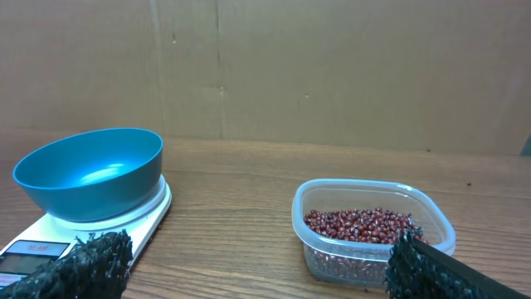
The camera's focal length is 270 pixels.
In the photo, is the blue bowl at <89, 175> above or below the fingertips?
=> In the photo, the blue bowl at <89, 175> is above the fingertips.
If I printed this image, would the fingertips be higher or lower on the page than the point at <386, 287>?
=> The fingertips are higher in the image.
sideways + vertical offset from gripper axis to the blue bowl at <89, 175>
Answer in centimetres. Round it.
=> The gripper should go 26 cm to the left and 13 cm down.
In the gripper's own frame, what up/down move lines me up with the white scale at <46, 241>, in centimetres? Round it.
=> It's 16 cm down in the gripper's frame.
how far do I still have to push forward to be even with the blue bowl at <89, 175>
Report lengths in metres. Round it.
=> Something like 0.28 m.
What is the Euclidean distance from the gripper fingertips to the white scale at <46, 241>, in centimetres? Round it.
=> The gap is 35 cm.
